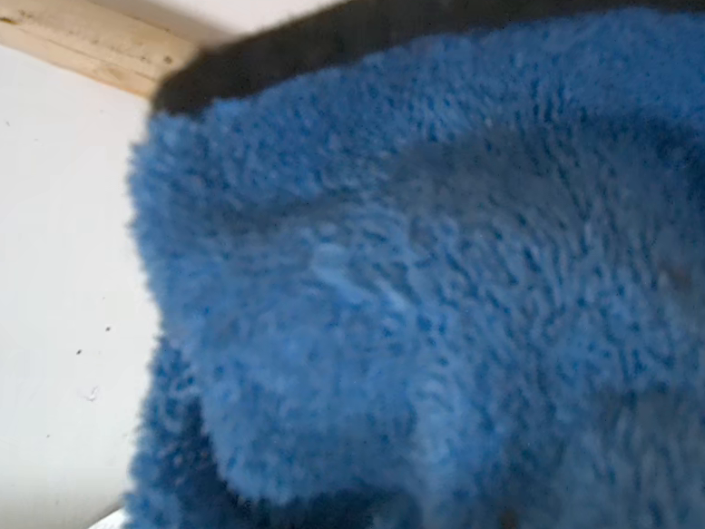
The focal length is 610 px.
Does the spot at pixel (49, 52) fall at a range of less than 40 cm from the camera? Yes or no?
Yes.
From the spot at pixel (94, 501), how far is the spot at pixel (63, 455)? Round it. Tell me briefly.
~2 cm
Distance from the spot at pixel (93, 386) to the spot at pixel (29, 63)? Round it. Tell me briefly.
Around 12 cm, point to point.
distance from camera to the spot at pixel (84, 413)? Round it. Tell me briefly.
23 cm from the camera.
